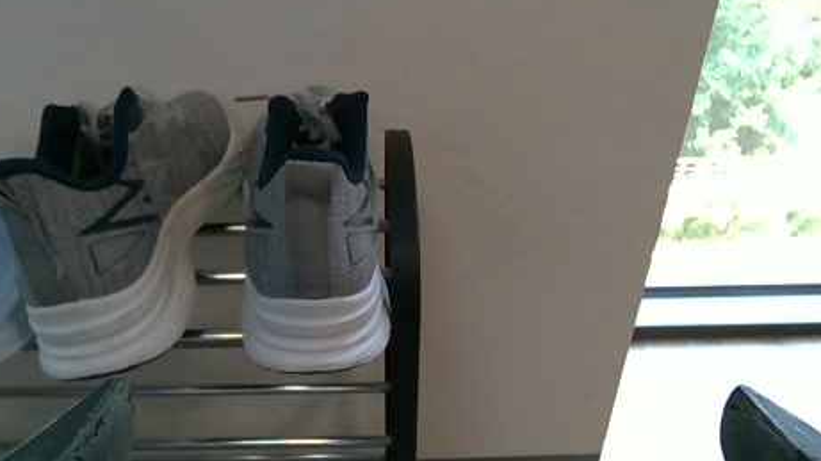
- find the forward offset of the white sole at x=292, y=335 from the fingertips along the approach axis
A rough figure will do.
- That'd be 0.22m.
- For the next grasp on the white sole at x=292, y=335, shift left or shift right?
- I'd say left.
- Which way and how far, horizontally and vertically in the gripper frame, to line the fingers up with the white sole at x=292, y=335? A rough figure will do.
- It's 0.05m to the left and 0.15m down.
